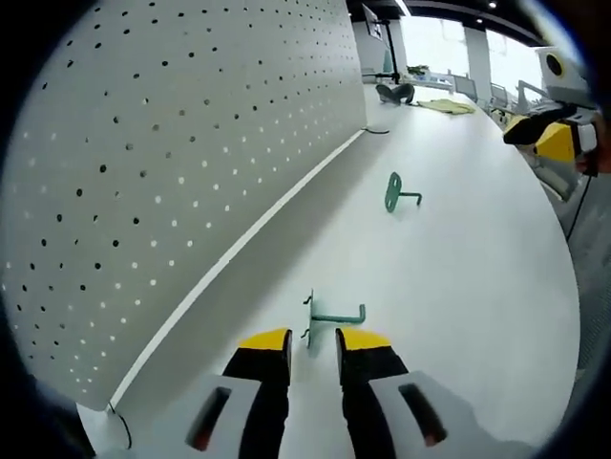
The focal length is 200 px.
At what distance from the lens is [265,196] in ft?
0.76

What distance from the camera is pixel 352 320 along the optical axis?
0.442 feet

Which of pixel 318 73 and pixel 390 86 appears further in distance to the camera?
pixel 390 86

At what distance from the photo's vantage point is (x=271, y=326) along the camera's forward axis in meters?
0.15

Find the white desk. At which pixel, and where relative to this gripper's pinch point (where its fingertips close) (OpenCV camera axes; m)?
(476, 288), offset (0.144, -0.005, -0.001)

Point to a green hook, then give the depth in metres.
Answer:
[346,319], 0.136 metres

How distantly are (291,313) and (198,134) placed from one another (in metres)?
0.17

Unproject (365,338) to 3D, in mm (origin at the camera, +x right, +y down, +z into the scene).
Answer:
(28, 53, 90)

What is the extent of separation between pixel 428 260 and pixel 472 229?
0.07 metres

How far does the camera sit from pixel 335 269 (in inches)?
6.82

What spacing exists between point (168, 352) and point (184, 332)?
0.102 feet

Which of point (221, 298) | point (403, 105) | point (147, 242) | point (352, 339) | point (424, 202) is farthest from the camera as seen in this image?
point (403, 105)

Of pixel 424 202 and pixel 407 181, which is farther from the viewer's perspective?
pixel 407 181

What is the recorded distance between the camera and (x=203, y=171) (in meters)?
0.16

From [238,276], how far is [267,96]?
7.69 inches

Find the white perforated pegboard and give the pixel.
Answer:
(172, 163)

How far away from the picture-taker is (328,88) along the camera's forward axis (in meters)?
0.26

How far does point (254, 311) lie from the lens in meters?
0.16

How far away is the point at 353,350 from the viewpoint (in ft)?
0.27

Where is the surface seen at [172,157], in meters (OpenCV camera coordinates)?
(-0.111, -0.062, 0.126)
